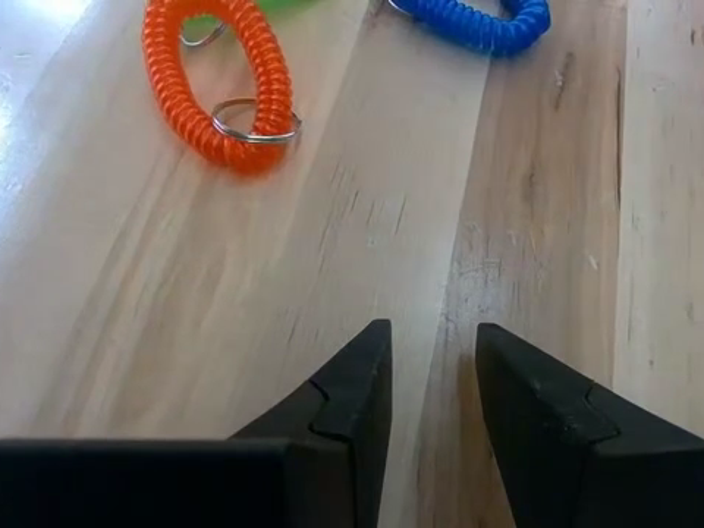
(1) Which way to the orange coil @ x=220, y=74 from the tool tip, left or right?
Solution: left
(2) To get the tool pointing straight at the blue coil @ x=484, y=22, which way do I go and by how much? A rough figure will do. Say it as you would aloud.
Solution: right by two centimetres; up by eight centimetres
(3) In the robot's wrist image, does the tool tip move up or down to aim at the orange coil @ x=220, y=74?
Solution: up
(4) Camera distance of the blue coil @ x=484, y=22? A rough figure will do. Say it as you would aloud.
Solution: fifteen centimetres
